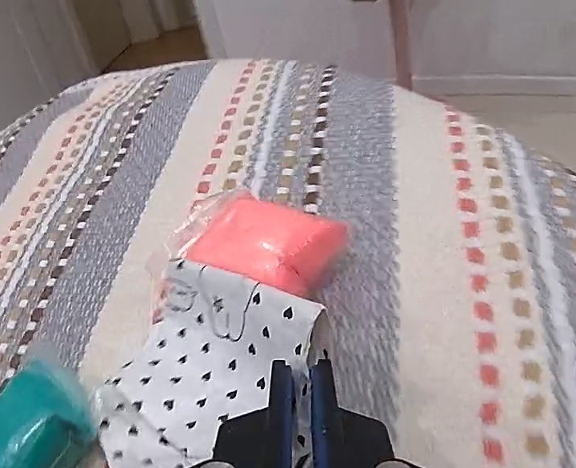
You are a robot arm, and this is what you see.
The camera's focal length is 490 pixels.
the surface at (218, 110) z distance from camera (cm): 29
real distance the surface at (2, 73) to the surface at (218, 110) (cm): 176
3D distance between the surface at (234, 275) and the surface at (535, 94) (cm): 183
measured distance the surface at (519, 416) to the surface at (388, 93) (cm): 19
